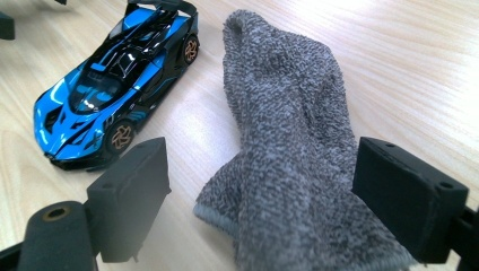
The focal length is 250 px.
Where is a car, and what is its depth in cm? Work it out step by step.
Pixel: (94, 110)
Edges: (91, 54), (152, 112)
Size in pixels = sqrt((152 - 91)**2 + (112 - 54)**2) = 84 px
True size ~ 5.8 cm
Depth = focal length * true size / size in pixels = 250 * 5.8 / 84 = 17.3 cm
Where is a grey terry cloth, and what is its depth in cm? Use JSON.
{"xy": [277, 198], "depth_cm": 8.5}
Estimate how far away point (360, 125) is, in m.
0.164
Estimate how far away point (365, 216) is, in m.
0.089
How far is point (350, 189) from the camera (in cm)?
10.3
